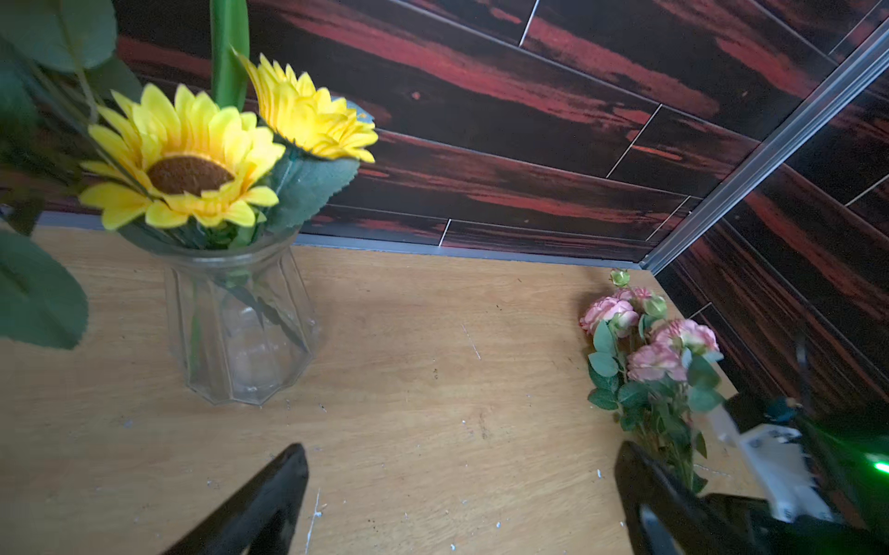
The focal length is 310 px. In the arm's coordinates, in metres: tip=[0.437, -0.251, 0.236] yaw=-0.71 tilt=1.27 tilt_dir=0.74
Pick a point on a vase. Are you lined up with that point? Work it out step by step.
Vase: at (223, 280)
Spot straight below the gripper: (357, 549)
Error right in the image ≈ -0.111 m
Error up in the image ≈ 0.086 m
Image right, in the arm's axes = (cos(yaw), sin(yaw)) = (cos(-0.71), sin(-0.71)) = (0.758, -0.652)
Image up, in the arm's axes = (-sin(yaw), cos(yaw)) = (0.652, 0.758)
Move = error right × image right + error up × image up = -0.111 × (0.758, -0.652) + 0.086 × (0.652, 0.758) = (-0.028, 0.138) m
Goal = tip + move = (0.437, -0.251) + (-0.028, 0.138) = (0.409, -0.113) m
Length of the move = √((-0.028)² + 0.138²) = 0.141 m
Lined up (within 0.02 m)? 0.141 ≥ 0.02, so no
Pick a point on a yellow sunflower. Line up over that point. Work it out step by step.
Yellow sunflower: at (196, 151)
Spot straight below the gripper: (357, 549)
Error right in the image ≈ -0.133 m
Error up in the image ≈ 0.121 m
Image right, in the arm's axes = (cos(yaw), sin(yaw)) = (cos(-0.71), sin(-0.71)) = (0.758, -0.652)
Image up, in the arm's axes = (-sin(yaw), cos(yaw)) = (0.652, 0.758)
Move = error right × image right + error up × image up = -0.133 × (0.758, -0.652) + 0.121 × (0.652, 0.758) = (-0.022, 0.178) m
Goal = tip + move = (0.437, -0.251) + (-0.022, 0.178) = (0.415, -0.073) m
Length of the move = √((-0.022)² + 0.178²) = 0.179 m
Lined up to begin with (within 0.02 m)? 0.179 ≥ 0.02, so no
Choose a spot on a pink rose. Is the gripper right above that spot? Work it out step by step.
Pink rose: at (655, 361)
Spot straight below the gripper: (357, 549)
Error right in the image ≈ 0.325 m
Error up in the image ≈ 0.179 m
Image right, in the arm's axes = (cos(yaw), sin(yaw)) = (cos(-0.71), sin(-0.71)) = (0.758, -0.652)
Image up, in the arm's axes = (-sin(yaw), cos(yaw)) = (0.652, 0.758)
Move = error right × image right + error up × image up = 0.325 × (0.758, -0.652) + 0.179 × (0.652, 0.758) = (0.363, -0.076) m
Goal = tip + move = (0.437, -0.251) + (0.363, -0.076) = (0.800, -0.327) m
Length of the move = √(0.363² + (-0.076)²) = 0.371 m
Lined up (within 0.02 m)? 0.371 ≥ 0.02, so no
